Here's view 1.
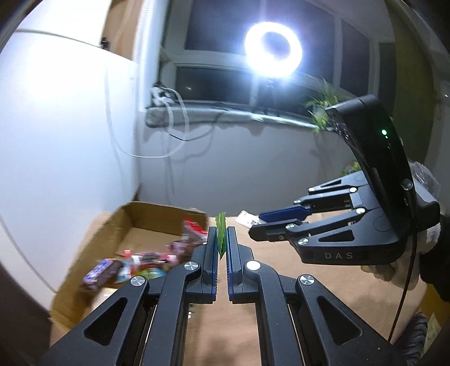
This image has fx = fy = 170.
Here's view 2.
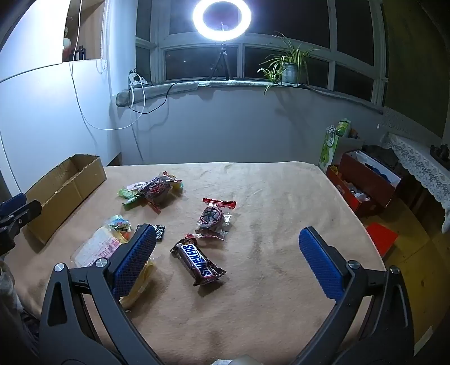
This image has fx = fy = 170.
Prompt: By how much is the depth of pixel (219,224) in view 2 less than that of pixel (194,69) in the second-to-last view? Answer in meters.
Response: 0.905

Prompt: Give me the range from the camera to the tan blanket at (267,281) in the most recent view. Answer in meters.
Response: 0.184

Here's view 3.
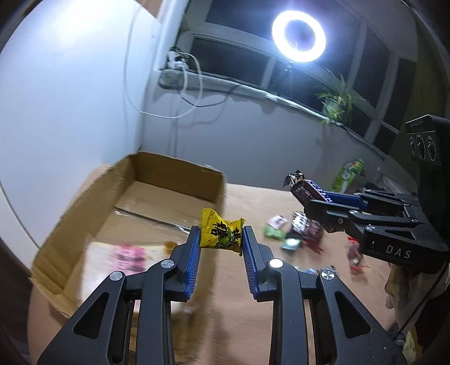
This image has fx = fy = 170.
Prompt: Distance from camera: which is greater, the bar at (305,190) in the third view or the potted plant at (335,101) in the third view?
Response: potted plant

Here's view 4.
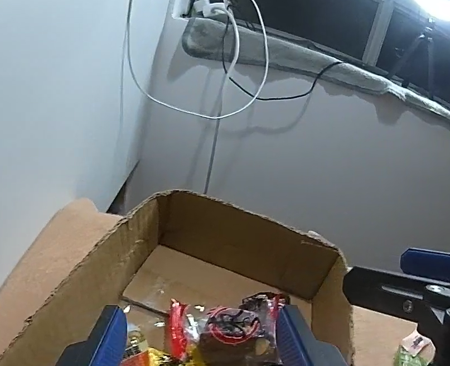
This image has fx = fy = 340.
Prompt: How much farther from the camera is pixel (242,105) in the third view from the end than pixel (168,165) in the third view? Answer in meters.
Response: 0.452

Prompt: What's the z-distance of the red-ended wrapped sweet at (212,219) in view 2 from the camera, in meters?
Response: 0.244

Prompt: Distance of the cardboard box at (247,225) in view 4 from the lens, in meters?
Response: 0.288

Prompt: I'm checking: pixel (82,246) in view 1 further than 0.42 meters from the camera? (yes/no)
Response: No.

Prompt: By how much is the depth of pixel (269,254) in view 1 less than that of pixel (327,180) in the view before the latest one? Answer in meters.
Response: 0.645

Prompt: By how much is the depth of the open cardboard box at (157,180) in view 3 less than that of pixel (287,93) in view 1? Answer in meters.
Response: 1.028

